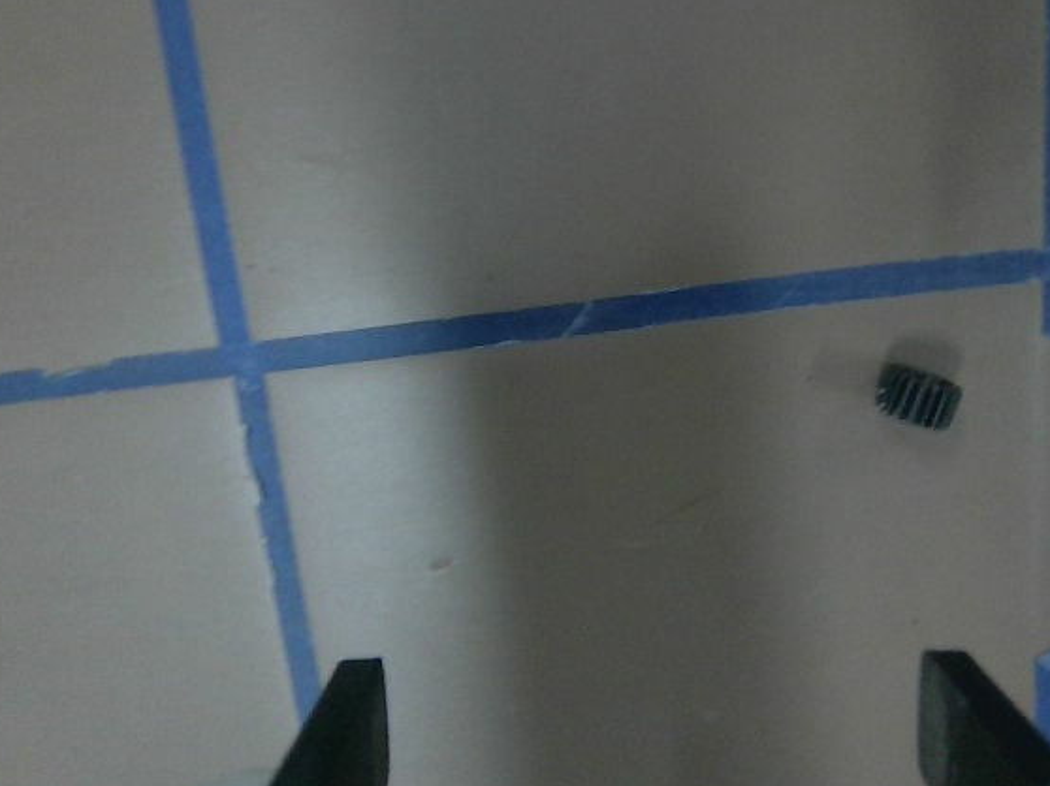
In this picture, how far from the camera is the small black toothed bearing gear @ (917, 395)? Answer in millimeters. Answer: 254 mm
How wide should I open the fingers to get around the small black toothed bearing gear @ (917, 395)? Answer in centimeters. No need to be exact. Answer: 2 cm
